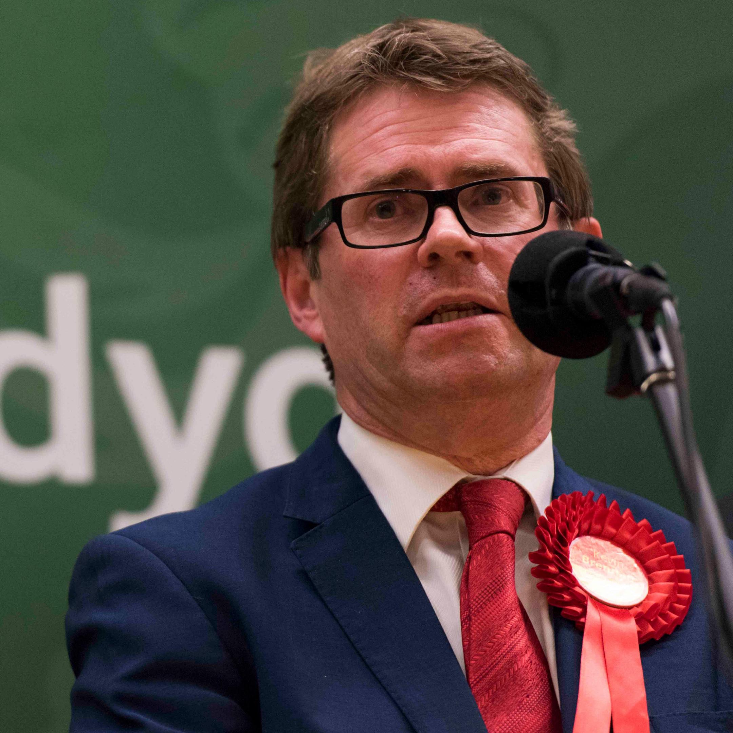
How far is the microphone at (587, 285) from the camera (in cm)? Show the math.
Edges: (508, 294), (671, 294)
Real size across the line of sight ≈ 8.2 cm
Size in pixels = 671 − 508 = 163 px
Focal length ≈ 5970 px
Depth = focal length × real size ÷ size in pixels = 5970 × 8.2 ÷ 163 = 300.3 cm
